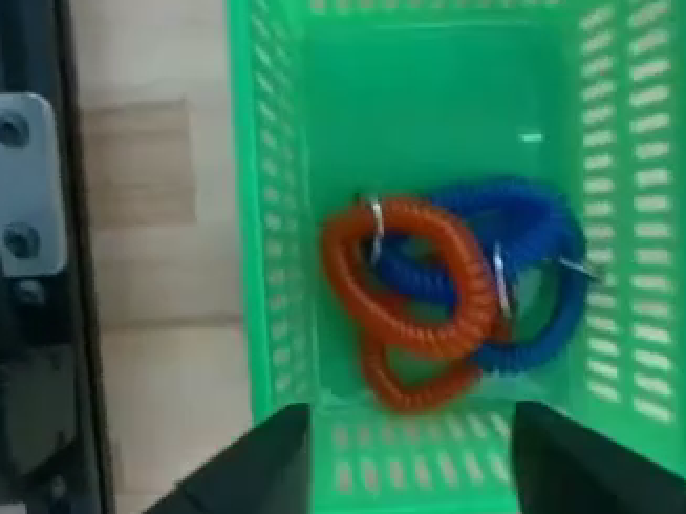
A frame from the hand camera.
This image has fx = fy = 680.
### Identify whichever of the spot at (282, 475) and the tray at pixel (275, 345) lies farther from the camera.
The tray at pixel (275, 345).

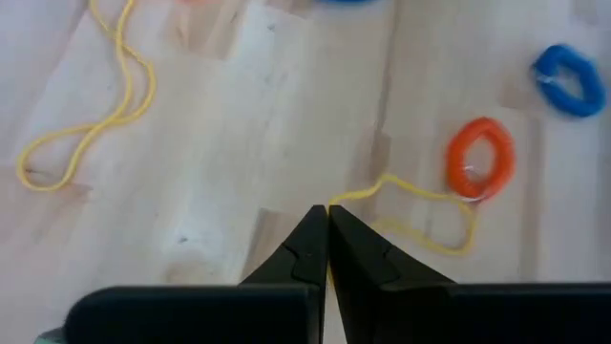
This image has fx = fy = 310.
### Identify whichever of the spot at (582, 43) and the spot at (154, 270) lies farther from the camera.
The spot at (582, 43).

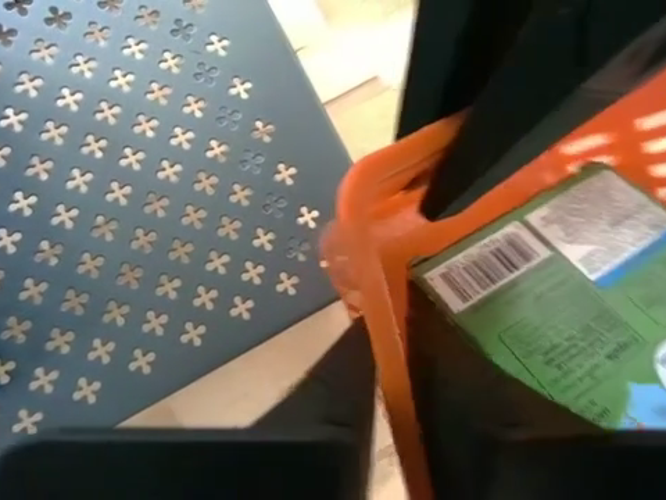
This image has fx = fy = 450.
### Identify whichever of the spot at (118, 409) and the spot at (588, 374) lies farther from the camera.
The spot at (118, 409).

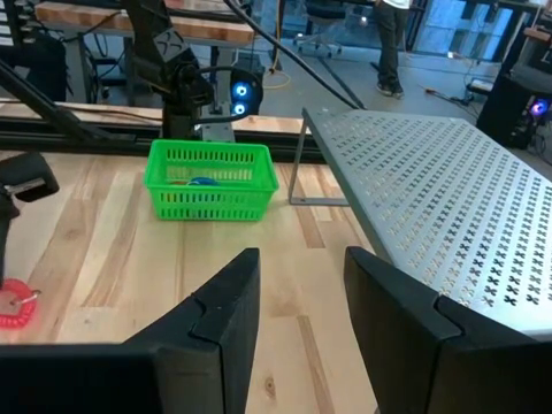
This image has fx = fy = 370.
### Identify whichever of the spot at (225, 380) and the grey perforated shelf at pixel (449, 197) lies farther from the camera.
The grey perforated shelf at pixel (449, 197).

